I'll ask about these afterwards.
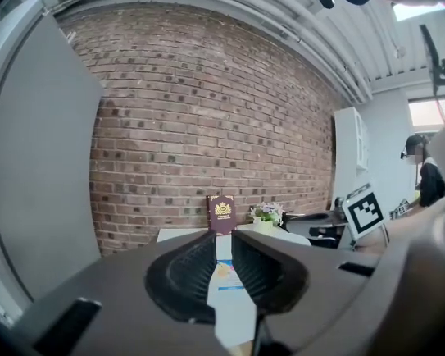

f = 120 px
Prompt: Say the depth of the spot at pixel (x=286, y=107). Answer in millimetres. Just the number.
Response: 860

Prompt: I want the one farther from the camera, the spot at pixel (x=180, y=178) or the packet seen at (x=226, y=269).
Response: spot at pixel (x=180, y=178)

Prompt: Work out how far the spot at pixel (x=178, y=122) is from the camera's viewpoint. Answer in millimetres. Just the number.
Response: 611

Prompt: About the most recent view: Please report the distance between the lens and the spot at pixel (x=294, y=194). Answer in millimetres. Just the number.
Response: 979

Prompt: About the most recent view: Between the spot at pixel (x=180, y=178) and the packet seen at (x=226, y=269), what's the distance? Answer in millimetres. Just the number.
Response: 487

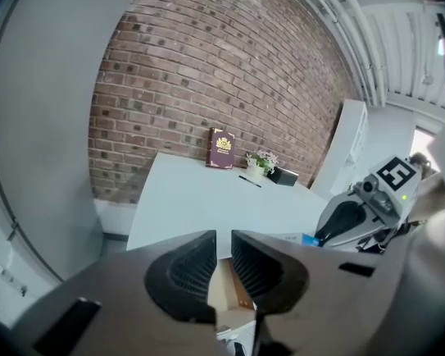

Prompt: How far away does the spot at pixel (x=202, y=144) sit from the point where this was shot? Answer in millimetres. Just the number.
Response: 715

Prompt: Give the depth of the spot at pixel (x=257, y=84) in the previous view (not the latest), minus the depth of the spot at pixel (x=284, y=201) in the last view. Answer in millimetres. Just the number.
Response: 155

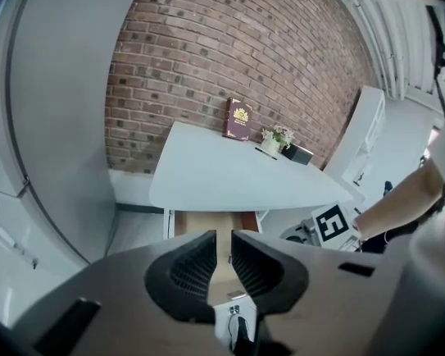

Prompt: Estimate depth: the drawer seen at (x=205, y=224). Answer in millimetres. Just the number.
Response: 442

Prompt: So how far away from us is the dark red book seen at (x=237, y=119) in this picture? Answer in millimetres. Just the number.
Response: 630

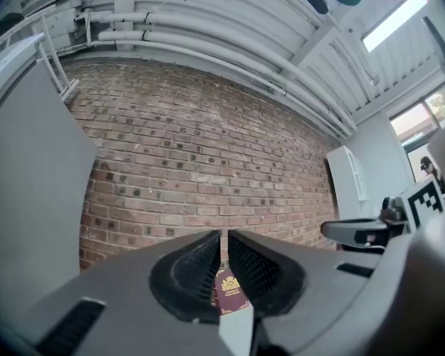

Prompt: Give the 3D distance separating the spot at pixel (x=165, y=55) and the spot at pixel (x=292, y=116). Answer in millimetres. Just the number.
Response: 1580

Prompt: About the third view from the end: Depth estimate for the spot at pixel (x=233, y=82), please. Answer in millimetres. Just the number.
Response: 590

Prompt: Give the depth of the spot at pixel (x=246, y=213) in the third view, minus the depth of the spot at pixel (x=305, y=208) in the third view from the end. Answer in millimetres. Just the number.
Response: -107

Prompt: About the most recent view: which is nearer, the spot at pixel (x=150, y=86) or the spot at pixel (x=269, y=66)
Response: spot at pixel (x=150, y=86)

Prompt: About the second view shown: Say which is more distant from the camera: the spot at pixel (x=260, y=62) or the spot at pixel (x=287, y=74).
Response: spot at pixel (x=287, y=74)

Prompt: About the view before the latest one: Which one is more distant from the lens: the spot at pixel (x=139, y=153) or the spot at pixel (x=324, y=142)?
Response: spot at pixel (x=324, y=142)

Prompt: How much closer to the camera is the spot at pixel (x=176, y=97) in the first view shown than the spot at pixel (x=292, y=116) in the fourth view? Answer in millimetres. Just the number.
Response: 734

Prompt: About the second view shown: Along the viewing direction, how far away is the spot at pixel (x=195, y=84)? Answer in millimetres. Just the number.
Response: 534

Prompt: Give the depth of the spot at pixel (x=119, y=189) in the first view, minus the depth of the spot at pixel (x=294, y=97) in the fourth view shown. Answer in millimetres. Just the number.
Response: -665

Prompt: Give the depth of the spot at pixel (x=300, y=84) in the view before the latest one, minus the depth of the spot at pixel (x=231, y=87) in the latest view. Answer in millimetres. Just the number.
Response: -372

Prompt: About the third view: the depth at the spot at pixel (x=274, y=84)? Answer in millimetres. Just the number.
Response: 632

